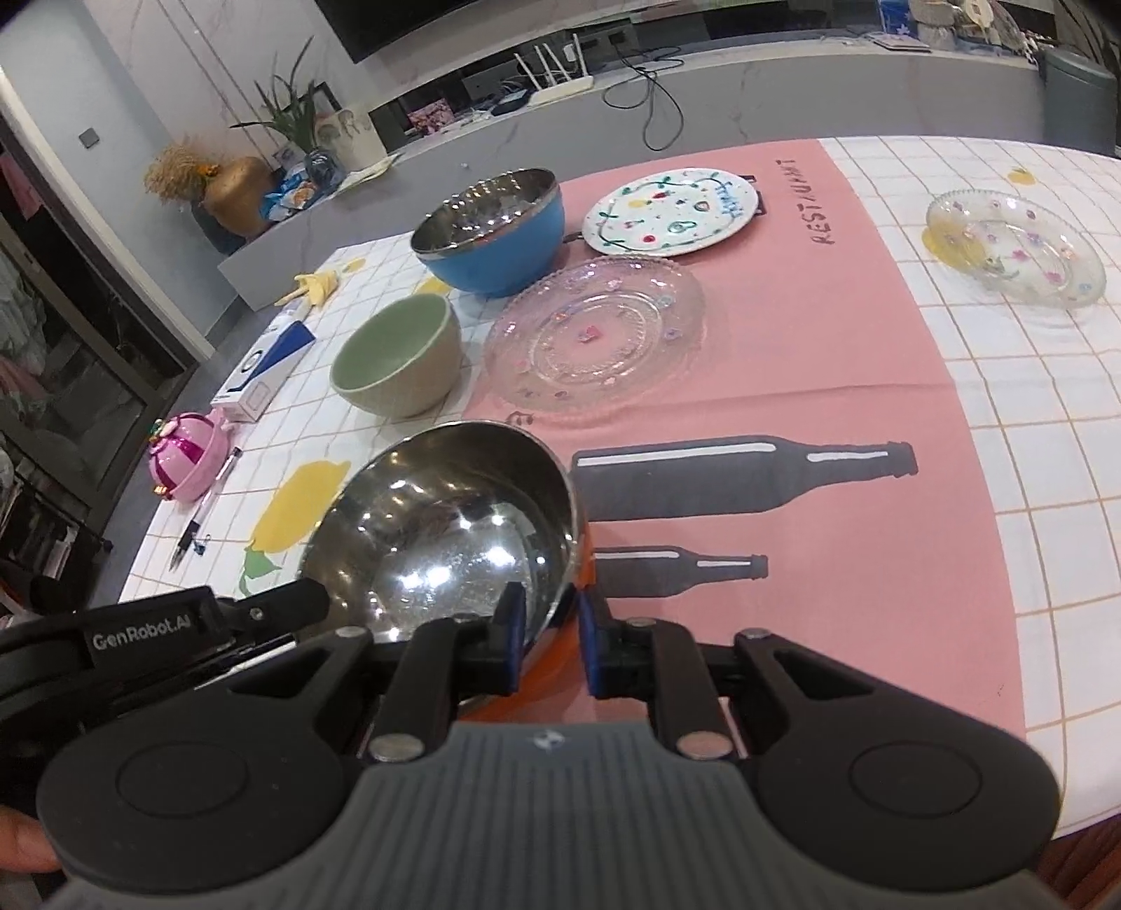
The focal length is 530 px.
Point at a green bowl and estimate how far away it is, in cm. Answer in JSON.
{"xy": [387, 383], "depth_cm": 29.8}
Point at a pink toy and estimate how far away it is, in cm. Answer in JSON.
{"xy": [188, 446], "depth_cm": 39.5}
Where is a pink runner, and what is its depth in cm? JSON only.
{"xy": [819, 348], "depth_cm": 25.3}
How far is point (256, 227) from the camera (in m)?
1.68
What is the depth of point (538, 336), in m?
0.34
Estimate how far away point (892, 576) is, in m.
0.17
